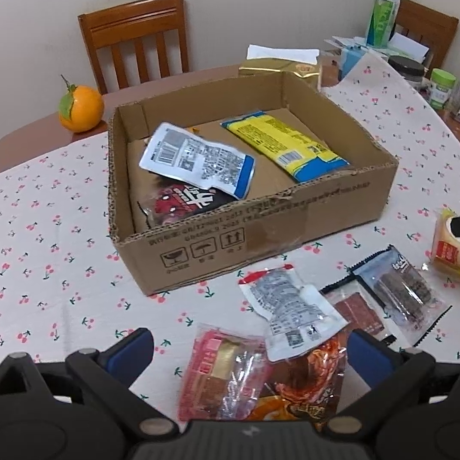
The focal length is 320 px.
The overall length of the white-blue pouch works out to 11.5 cm.
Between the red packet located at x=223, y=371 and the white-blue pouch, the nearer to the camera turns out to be the red packet.
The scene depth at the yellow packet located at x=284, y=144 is 35.3 cm.
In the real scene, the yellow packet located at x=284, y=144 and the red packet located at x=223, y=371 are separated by 25.9 cm, point to point.
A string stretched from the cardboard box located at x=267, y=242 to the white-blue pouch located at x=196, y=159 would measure 11.7 cm.
